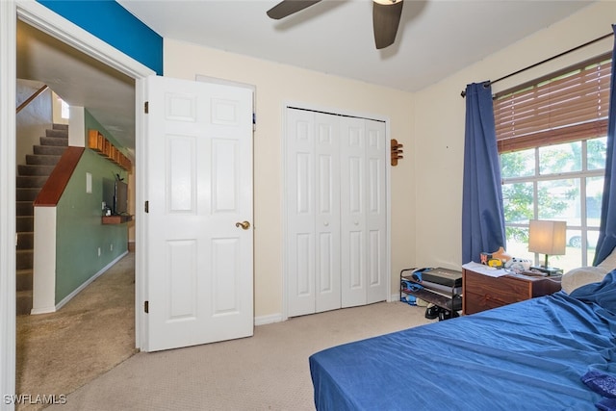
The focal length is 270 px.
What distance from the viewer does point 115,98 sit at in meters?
3.44

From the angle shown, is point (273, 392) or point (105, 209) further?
point (105, 209)

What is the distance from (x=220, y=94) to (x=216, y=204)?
921 millimetres

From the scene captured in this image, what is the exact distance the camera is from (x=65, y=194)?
128 inches

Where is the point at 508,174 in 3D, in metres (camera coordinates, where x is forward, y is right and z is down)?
(2.57, 1.88, -0.29)

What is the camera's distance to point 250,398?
1591 millimetres

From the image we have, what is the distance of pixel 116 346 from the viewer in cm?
219

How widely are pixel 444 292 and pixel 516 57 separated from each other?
221 centimetres

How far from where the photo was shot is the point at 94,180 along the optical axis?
4.28m

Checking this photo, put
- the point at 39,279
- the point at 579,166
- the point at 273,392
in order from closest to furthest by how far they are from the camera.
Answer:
the point at 273,392, the point at 579,166, the point at 39,279

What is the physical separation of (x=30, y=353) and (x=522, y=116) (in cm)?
437

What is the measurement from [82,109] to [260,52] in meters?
2.86

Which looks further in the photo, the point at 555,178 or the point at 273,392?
the point at 555,178

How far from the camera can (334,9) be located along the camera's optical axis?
2.02 meters

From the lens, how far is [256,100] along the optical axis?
2.67 m

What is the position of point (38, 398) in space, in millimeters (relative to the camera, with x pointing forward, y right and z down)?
(1587, -1558, 1111)

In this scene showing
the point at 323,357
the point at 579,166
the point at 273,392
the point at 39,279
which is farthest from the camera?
the point at 39,279

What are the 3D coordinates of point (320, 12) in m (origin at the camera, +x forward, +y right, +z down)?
(2.05, 0.10, -1.44)

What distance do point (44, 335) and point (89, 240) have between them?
1.93 m

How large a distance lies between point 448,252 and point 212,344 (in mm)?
2546

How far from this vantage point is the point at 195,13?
206cm

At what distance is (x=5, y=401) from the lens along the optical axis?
1.27m
